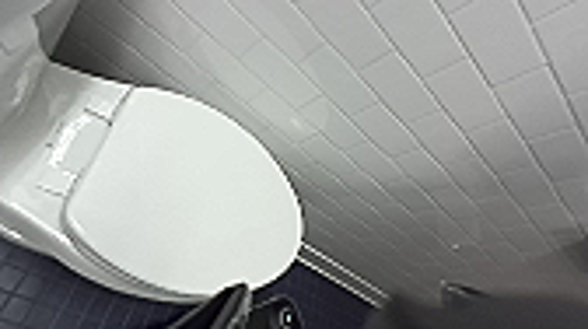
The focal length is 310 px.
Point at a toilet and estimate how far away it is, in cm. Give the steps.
Location: (148, 194)
Edges: (62, 261), (172, 94)
Apparent size = √((172 − 62)² + (261 − 94)²) = 200 px
Physical size ≈ 32.1 cm
Distance = focal length × physical size ÷ apparent size = 310 × 32.1 ÷ 200 = 49.8 cm
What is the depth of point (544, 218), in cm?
73.3
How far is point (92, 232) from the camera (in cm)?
43.2
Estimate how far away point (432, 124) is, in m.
0.59
